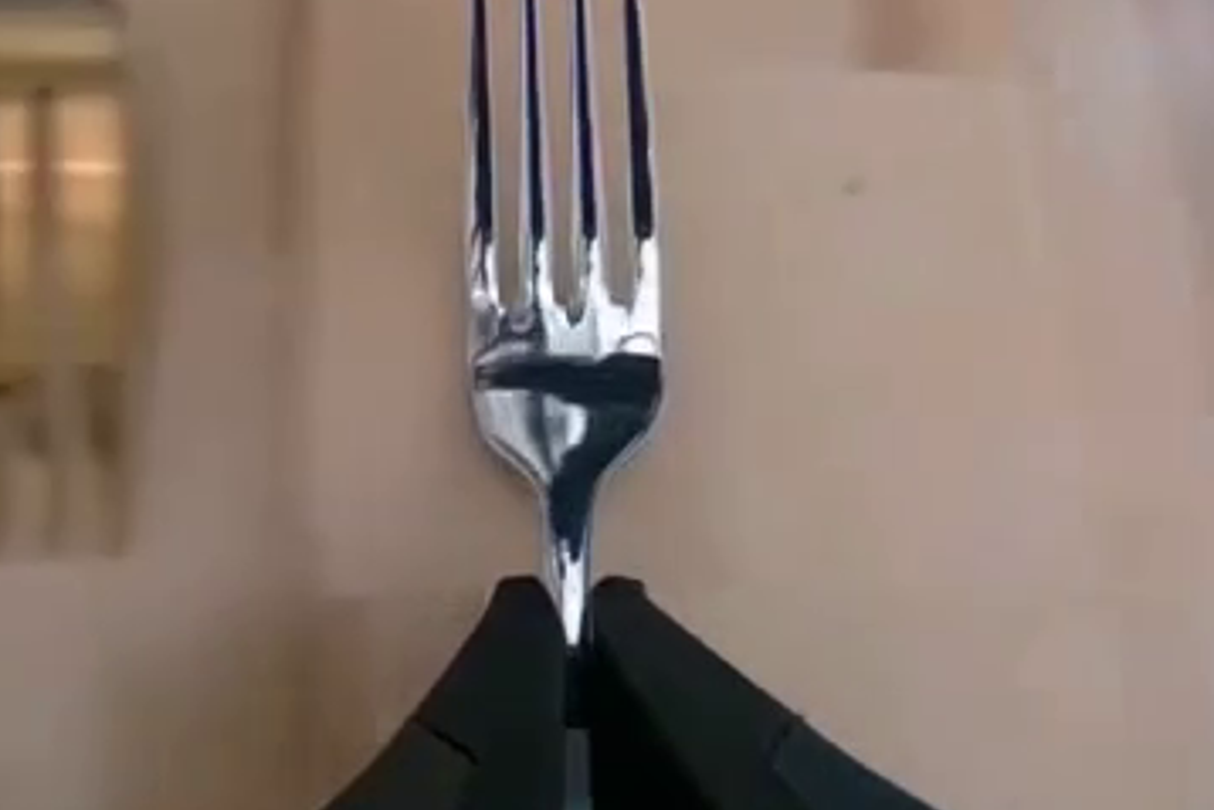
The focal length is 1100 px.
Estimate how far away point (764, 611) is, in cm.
12.0
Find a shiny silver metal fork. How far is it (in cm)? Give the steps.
Location: (564, 347)
Edges: (471, 299), (660, 292)
Size in the image = √((660 − 471)² + (299 − 292)²) = 189 px
Actual size ≈ 2.1 cm
Depth = focal length × actual size / size in the image = 1100 × 2.1 / 189 = 12.2 cm
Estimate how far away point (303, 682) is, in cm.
11.0
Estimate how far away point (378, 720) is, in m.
0.11
